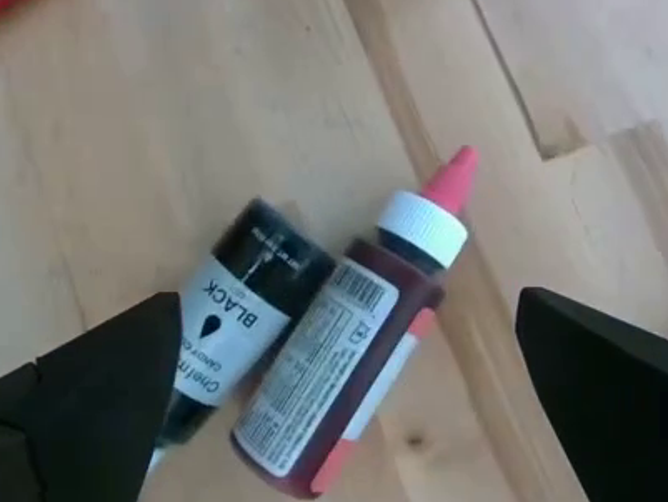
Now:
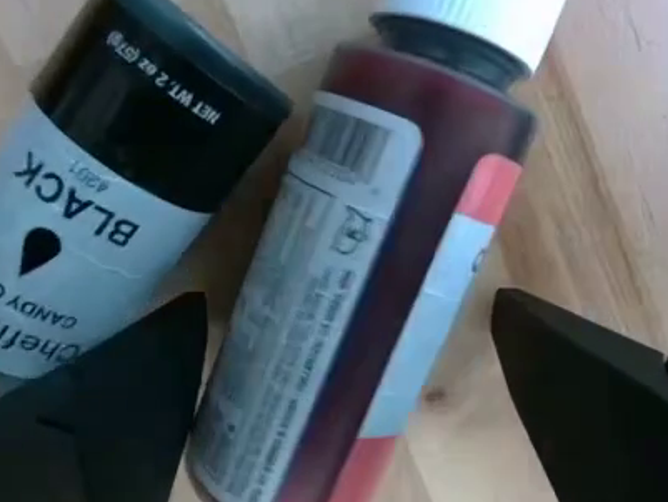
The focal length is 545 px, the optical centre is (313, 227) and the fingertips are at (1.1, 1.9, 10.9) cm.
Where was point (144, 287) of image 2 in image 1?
[256, 351]
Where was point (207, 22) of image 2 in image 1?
[288, 219]
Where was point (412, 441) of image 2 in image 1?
[399, 466]
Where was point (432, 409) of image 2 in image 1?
[413, 449]
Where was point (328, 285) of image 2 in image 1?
[343, 357]
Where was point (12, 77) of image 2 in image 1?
[176, 239]
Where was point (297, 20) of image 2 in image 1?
[334, 221]
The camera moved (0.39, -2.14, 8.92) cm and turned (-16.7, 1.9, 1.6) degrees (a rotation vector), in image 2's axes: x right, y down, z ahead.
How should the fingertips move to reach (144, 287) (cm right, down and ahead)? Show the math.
Match in image 1: (256, 351)
Lens distortion: small
With the camera's turn undone = (256, 351) rotated by (16.7, -1.9, -1.6) degrees = (240, 192)
Disparity in x = 240 - 144 = 96 px
Pixels from centre = 240 - 313 = -73 px
Depth = (focal length * move right - pixels from centre * move ahead) / disparity = (545 * 0.39 - (-73) * 8.92) / 96 = (212.55 - (-651.16)) / 96 = 863.71 / 96 = 9.0 cm
Right of the camera = (x - centre x) * depth / focal length = (144 - 313) * 9.0 / 545 = -2.8 cm
Down from the camera = (y - centre y) * depth / focal length = (287 - 227) * 9.0 / 545 = 1.0 cm
From the fingertips = (right, down, depth) - fingertips = (-2.8, 1.0, 9.0) - (1.1, 1.9, 10.9) = (-3.9, -0.9, -1.9) cm
Is that point where the fingertips would close? maybe
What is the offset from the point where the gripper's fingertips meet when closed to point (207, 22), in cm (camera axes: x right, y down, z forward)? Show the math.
Match in image 1: (288, 219)
Lens distortion: small
With the camera's turn undone = (288, 219) rotated by (16.7, -1.9, -1.6) degrees = (266, 56)
Disparity in x = 266 - 207 = 59 px
Pixels from centre = 266 - 313 = -47 px
Depth = (focal length * move right - pixels from centre * move ahead) / disparity = (545 * 0.39 - (-47) * 8.92) / 59 = (212.55 - (-419.24)) / 59 = 631.79 / 59 = 10.7 cm
Right of the camera = (x - centre x) * depth / focal length = (207 - 313) * 10.7 / 545 = -2.1 cm
Down from the camera = (y - centre y) * depth / focal length = (22 - 227) * 10.7 / 545 = -4.0 cm
From the fingertips = (right, down, depth) - fingertips = (-2.1, -4.0, 10.7) - (1.1, 1.9, 10.9) = (-3.2, -5.9, -0.2) cm
Is that point where the fingertips would close? no
